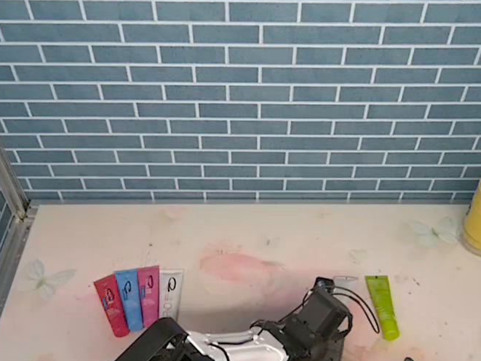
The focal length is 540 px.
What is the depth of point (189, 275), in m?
1.10
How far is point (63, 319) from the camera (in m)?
1.03
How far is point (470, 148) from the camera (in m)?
1.17
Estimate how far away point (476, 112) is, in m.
1.08
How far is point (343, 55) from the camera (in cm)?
98.6
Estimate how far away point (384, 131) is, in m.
1.12
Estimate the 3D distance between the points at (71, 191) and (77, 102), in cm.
25.6
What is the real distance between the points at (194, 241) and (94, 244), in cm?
21.7
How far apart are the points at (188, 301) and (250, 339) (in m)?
0.41
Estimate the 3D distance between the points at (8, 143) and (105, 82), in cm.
27.0
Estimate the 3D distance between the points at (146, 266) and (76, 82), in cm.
38.4
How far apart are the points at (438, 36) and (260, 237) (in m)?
0.52
